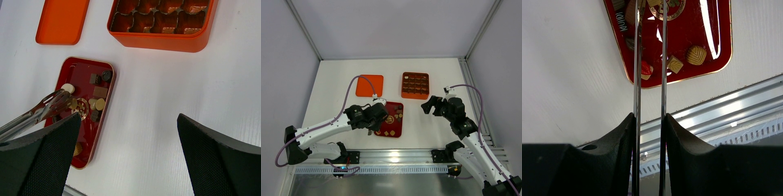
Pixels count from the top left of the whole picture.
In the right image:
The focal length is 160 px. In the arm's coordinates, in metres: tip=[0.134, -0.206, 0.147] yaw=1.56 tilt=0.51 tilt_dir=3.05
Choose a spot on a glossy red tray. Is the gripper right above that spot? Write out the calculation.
Glossy red tray: at (689, 28)
Spot straight below the gripper: (646, 82)
Offset right in the image ~ 0.067 m
Offset up in the image ~ 0.084 m
Image right, in the arm's axes = (cos(yaw), sin(yaw)) = (cos(1.56), sin(1.56)) = (0.011, 1.000)
Image up, in the arm's axes = (-sin(yaw), cos(yaw)) = (-1.000, 0.011)
Move = offset right * image right + offset up * image up = 0.067 * (0.011, 1.000) + 0.084 * (-1.000, 0.011) = (-0.083, 0.068) m
Target = tip + move = (0.134, -0.206) + (-0.083, 0.068) = (0.051, -0.138) m
Distance to move = sqrt((-0.083)**2 + 0.068**2) = 0.107 m
Lined up (within 0.02 m)? 0.107 >= 0.02, so no
